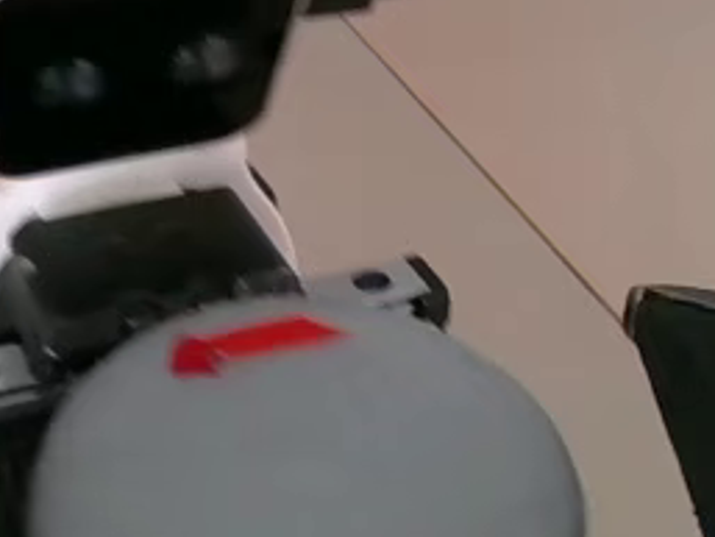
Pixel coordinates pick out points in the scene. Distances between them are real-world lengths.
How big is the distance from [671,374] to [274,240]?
0.072 metres

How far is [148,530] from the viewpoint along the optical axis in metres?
0.088

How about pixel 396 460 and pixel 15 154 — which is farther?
pixel 15 154

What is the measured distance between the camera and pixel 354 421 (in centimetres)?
9.8

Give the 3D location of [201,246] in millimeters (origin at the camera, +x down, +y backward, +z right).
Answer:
(-3, -150, -22)

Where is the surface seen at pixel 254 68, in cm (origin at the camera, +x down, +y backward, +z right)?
(-2.6, -14.0, -1.3)

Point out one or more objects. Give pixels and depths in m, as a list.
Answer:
- grey lid [296, 507]: 0.090 m

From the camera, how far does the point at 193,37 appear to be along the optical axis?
13.0 centimetres

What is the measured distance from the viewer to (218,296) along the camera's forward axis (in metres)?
0.143

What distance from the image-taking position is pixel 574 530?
0.307ft

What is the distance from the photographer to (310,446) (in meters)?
0.096

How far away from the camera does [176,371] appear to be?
0.341ft

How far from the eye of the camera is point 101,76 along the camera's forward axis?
0.129 meters

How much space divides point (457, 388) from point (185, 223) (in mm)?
62

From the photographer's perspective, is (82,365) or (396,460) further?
(82,365)
